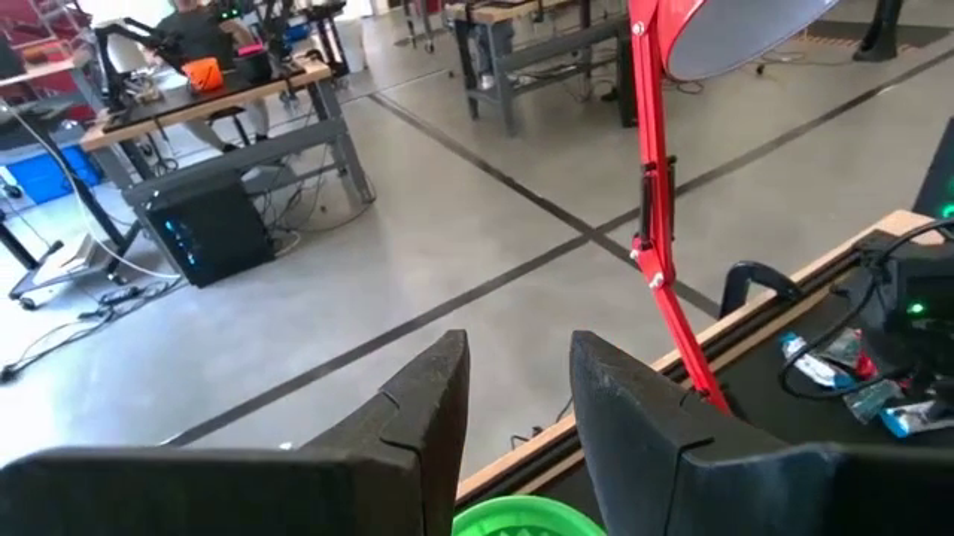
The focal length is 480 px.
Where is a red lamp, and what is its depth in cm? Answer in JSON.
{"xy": [674, 49], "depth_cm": 28.1}
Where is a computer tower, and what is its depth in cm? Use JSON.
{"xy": [203, 218], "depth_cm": 257.6}
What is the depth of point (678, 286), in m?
2.01
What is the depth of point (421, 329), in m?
2.09
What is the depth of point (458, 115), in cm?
419.3
